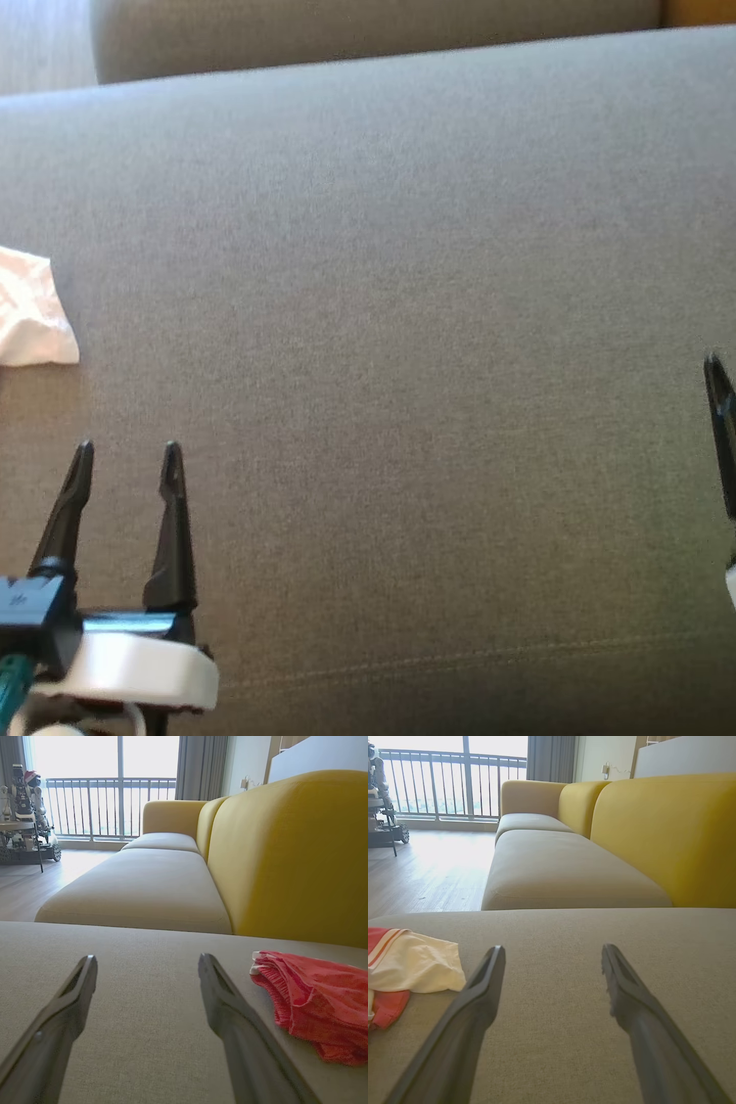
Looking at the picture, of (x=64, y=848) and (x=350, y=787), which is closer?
(x=350, y=787)

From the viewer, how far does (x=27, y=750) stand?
3.353 meters

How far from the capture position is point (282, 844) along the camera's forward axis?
605 millimetres

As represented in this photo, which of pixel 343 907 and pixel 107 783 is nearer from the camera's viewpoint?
pixel 343 907

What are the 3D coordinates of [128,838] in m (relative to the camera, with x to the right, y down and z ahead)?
(-0.879, -1.294, 4.002)

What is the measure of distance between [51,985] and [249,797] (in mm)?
851

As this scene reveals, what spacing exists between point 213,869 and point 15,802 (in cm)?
254.2

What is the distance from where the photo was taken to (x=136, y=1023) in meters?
0.261

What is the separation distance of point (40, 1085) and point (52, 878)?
2.528 m

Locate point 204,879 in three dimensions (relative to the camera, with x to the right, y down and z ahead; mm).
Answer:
(77, -158, 1032)

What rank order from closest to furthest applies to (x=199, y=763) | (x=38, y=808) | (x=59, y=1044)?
(x=59, y=1044), (x=38, y=808), (x=199, y=763)

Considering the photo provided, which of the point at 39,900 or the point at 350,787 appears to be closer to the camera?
the point at 350,787

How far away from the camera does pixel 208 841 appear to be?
1750 millimetres

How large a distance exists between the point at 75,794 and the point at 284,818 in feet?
13.414

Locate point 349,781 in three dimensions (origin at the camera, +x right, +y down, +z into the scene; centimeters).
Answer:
(32.4, -27.2, 56.2)

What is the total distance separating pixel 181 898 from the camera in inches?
29.87

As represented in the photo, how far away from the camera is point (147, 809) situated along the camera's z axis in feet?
9.429

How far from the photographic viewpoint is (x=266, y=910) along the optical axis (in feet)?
2.157

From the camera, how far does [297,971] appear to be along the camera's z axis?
0.945 ft

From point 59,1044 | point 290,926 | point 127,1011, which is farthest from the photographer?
point 290,926

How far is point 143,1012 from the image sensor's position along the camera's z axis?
0.275 m

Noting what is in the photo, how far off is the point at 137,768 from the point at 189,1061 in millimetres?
4242

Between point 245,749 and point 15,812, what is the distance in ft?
7.813
